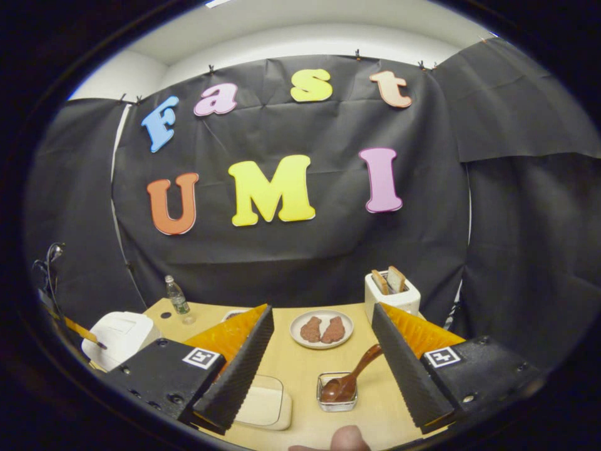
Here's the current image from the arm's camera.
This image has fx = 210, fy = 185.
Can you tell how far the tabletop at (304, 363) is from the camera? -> 417 millimetres
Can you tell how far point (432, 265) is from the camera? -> 793 millimetres
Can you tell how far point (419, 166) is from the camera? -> 777 millimetres
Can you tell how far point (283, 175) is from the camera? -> 823 millimetres
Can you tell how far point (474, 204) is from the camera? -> 690 millimetres
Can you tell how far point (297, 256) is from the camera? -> 836 millimetres
